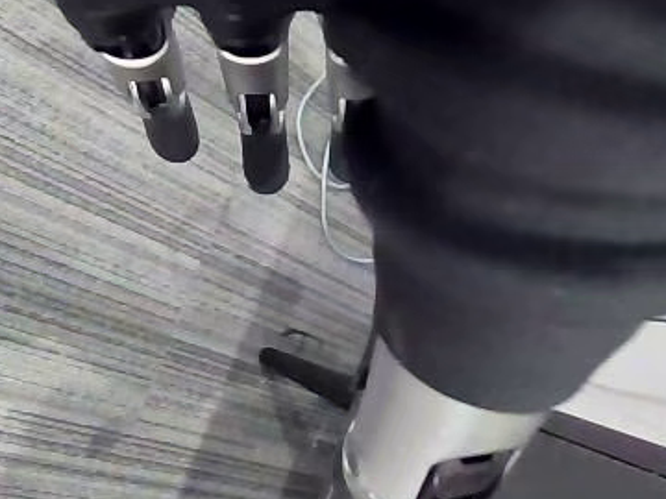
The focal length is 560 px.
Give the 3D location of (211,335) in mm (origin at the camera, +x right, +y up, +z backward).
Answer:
(-144, -103, -654)

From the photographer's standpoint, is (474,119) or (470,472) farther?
(470,472)

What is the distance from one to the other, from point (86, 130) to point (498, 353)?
0.577 meters

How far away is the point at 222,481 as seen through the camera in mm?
679

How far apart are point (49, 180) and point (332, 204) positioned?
333mm

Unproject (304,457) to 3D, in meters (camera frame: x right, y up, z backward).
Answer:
(-0.039, -0.281, -0.740)

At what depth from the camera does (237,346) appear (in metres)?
0.674

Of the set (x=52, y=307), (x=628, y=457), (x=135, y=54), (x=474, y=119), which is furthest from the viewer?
(x=52, y=307)

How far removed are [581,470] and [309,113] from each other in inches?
20.38

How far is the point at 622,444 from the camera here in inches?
12.00

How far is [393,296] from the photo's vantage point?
67 mm

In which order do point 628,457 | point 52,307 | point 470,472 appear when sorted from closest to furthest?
point 470,472, point 628,457, point 52,307

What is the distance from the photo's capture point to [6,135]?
0.519 m

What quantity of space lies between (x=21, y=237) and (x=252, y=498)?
420 mm

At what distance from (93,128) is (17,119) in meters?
0.067

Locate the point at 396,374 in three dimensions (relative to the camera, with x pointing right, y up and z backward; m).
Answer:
(0.009, -0.017, -0.076)

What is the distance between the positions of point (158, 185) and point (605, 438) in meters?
0.484

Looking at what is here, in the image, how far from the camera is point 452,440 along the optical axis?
0.074 metres

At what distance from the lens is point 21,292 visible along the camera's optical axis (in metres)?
0.538

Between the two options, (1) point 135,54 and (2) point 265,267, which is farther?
(2) point 265,267

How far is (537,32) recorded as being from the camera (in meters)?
0.045

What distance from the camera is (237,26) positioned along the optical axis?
0.094m

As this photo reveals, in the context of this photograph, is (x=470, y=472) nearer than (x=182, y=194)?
Yes
